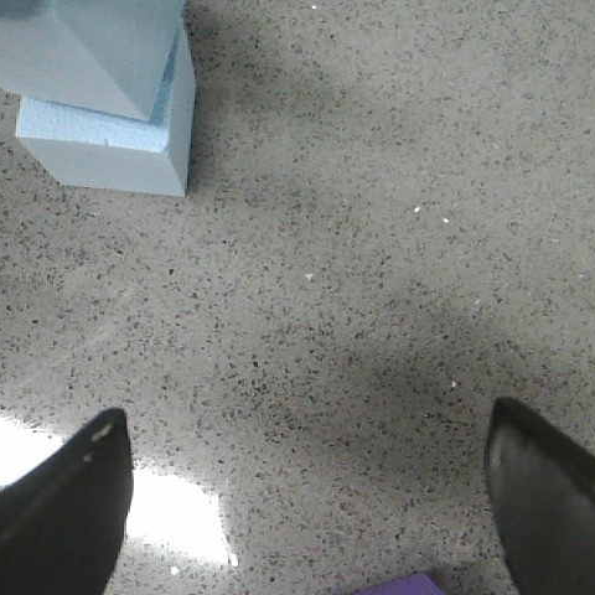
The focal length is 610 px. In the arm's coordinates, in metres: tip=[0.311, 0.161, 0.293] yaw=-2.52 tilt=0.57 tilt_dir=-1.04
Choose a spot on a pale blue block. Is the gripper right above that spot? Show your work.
Pale blue block: at (91, 149)
Where the gripper would land: (302, 427)
Offset right in the image ≈ -0.084 m
Offset up in the image ≈ 0.112 m
Image right, in the arm's axes = (cos(yaw), sin(yaw)) = (cos(-2.52), sin(-2.52)) = (-0.813, -0.582)
Image up, in the arm's axes = (-sin(yaw), cos(yaw)) = (0.582, -0.813)
Move = offset right × image right + offset up × image up = -0.084 × (-0.813, -0.582) + 0.112 × (0.582, -0.813) = (0.133, -0.042) m
New position = tip + move = (0.311, 0.161) + (0.133, -0.042) = (0.444, 0.119) m
Length of the move = √(0.133² + (-0.042)²) = 0.139 m
Lined up (within 0.02 m)? 0.139 ≥ 0.02, so no
